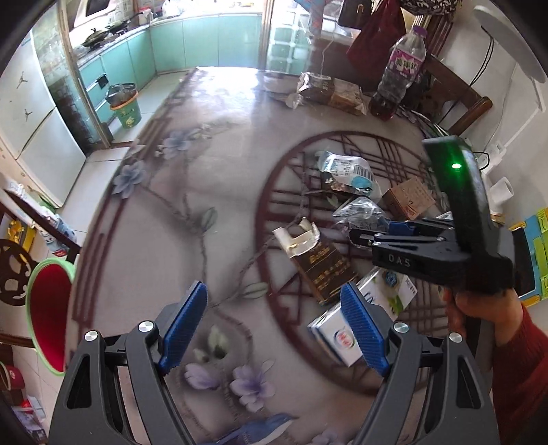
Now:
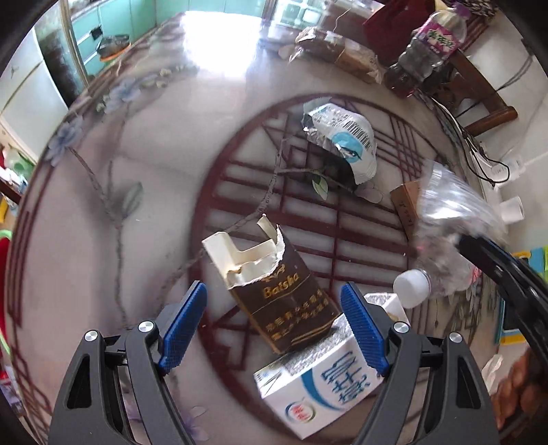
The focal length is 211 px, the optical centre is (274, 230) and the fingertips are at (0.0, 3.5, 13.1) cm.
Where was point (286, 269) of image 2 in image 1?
[322, 244]
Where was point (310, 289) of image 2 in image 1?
[337, 256]
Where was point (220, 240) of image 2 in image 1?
[281, 232]
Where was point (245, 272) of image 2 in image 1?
[298, 248]
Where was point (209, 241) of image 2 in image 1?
[275, 233]
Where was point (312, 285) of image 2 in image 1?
[339, 255]
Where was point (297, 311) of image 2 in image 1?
[331, 270]
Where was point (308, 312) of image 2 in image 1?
[338, 270]
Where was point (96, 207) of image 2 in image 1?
[178, 226]
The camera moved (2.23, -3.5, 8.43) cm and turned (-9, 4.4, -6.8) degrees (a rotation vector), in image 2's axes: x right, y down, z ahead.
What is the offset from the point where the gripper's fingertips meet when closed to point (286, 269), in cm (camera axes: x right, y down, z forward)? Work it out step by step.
Same point in image 1: (322, 244)
Lens distortion: small
With the camera's turn undone = (322, 244) rotated by (9, -4.4, 6.8) degrees = (305, 215)
Shift in y = 215 − 269 = -54 px
Pixels from centre = 215 − 230 = -15 px
Depth = (focal length × move down − pixels from centre × move ahead) / shift = (211 × (-3.5) − (-15) × 8.43) / (-54) = (-738.5 − (-126.45)) / (-54) = -612.05 / (-54) = 11.3 cm
Right of the camera = (x − centre x) × depth / focal length = (286 − 274) × 11.3 / 211 = 0.6 cm
Down from the camera = (y − centre y) × depth / focal length = (269 − 230) × 11.3 / 211 = 2.1 cm
Offset = (right, down, depth) − fingertips = (0.6, 2.1, 11.3) − (0.0, 3.5, 13.1) = (0.6, -1.4, -1.8) cm
If I closed now, would that point be between the fingertips? maybe
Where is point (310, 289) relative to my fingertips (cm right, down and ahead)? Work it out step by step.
Same point in image 1: (337, 256)
Lens distortion: small
With the camera's turn undone = (337, 256) rotated by (9, -4.4, 6.8) degrees = (318, 229)
Shift in y = 229 − 289 = -60 px
Pixels from centre = 229 − 230 = -1 px
Depth = (focal length × move down − pixels from centre × move ahead) / shift = (211 × (-3.5) − (-1) × 8.43) / (-60) = (-738.5 − (-8.43)) / (-60) = -730.07 / (-60) = 12.2 cm
Right of the camera = (x − centre x) × depth / focal length = (310 − 274) × 12.2 / 211 = 2.1 cm
Down from the camera = (y − centre y) × depth / focal length = (289 − 230) × 12.2 / 211 = 3.4 cm
Offset = (right, down, depth) − fingertips = (2.1, 3.4, 12.2) − (0.0, 3.5, 13.1) = (2.1, -0.1, -0.9) cm
If I closed now, would that point be between the fingertips? maybe
